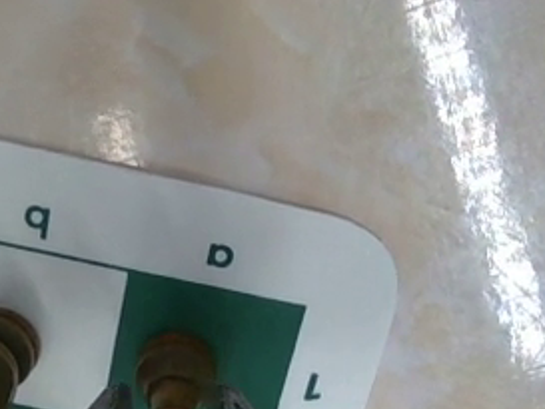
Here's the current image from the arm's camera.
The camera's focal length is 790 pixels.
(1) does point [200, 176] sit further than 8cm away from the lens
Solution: yes
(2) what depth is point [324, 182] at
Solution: about 6in
